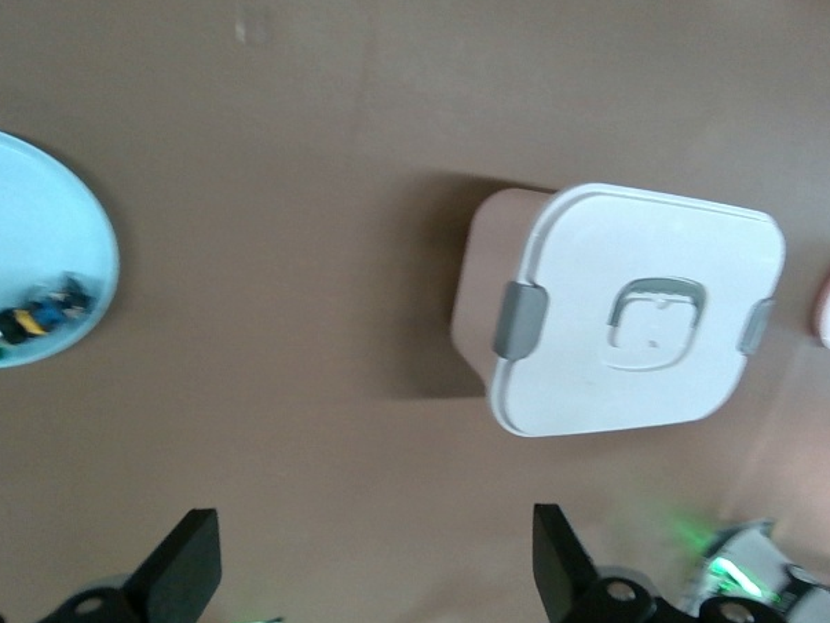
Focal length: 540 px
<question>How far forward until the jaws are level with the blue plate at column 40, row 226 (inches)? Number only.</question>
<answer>9.9</answer>
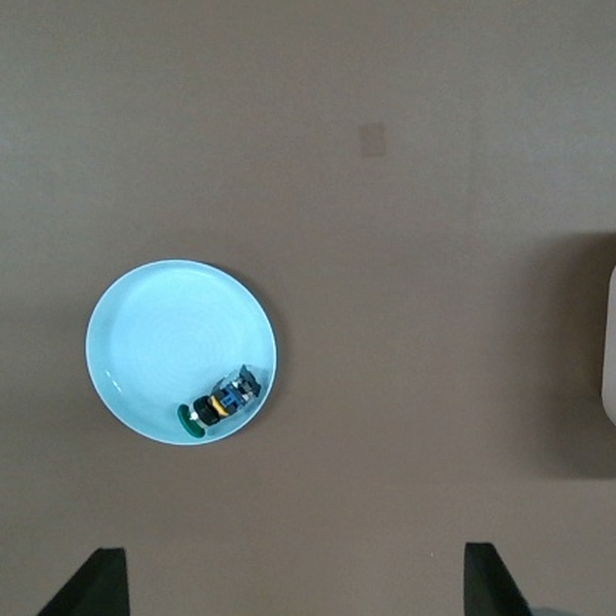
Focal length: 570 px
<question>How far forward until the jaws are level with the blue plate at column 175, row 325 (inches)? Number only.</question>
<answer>15.8</answer>
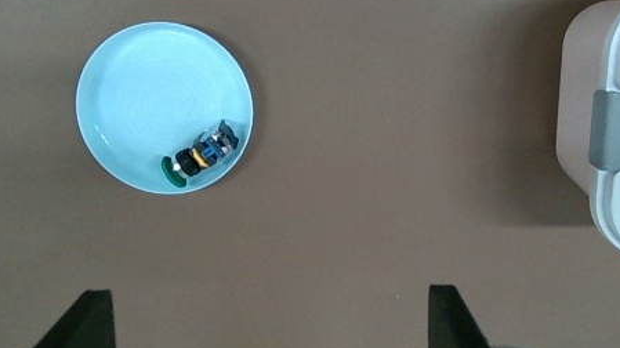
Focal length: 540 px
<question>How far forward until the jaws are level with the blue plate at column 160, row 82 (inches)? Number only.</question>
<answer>15.9</answer>
